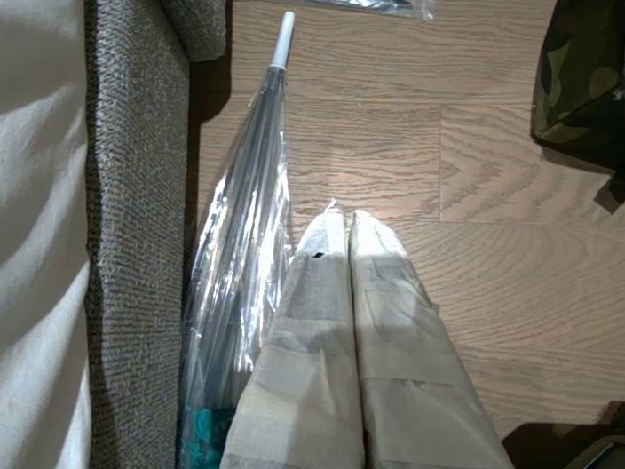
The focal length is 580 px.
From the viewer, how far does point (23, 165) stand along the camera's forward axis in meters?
0.224

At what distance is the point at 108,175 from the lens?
0.318 meters

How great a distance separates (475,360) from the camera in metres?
0.618

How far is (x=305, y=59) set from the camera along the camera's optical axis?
661 millimetres

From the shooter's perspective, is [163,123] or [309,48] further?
[309,48]

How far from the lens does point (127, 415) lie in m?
0.342

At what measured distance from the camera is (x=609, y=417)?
0.612 meters

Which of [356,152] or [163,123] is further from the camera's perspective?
[356,152]

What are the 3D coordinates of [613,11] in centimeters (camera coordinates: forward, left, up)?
(51.2, -25.9, 19.2)

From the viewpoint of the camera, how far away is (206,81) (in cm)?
65.4

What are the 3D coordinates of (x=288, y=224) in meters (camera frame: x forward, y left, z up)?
(0.627, 0.026, 0.010)

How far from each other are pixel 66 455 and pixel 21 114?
0.496ft

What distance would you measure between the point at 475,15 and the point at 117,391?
0.569 metres

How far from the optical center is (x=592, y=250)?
634mm

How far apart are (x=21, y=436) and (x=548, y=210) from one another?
0.573m

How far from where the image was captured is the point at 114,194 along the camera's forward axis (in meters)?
0.323

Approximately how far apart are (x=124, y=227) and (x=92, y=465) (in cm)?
13.3

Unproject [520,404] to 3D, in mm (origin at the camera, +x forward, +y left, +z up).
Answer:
(611, -222, -183)

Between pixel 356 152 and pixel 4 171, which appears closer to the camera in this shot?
pixel 4 171

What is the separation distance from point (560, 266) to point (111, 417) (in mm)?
501

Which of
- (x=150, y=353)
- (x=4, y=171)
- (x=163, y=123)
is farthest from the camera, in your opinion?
(x=163, y=123)

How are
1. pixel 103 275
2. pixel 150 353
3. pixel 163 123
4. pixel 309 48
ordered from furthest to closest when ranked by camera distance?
pixel 309 48
pixel 163 123
pixel 150 353
pixel 103 275

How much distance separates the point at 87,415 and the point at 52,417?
35 millimetres
